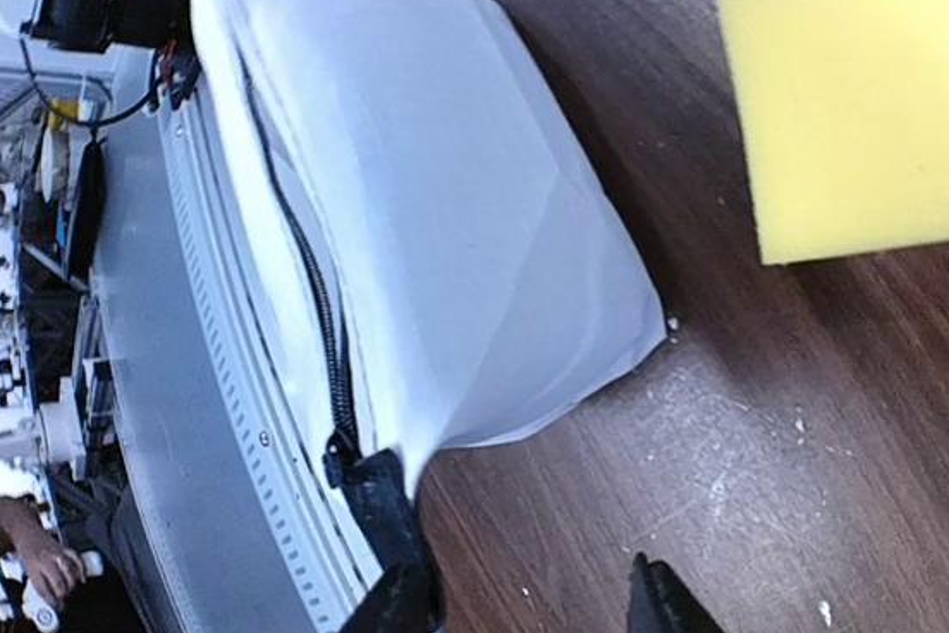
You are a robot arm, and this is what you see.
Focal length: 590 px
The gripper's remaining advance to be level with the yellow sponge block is 5.1 cm.
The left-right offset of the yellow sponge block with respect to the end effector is 8.1 cm right.
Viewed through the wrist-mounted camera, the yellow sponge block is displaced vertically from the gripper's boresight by 8.8 cm up.
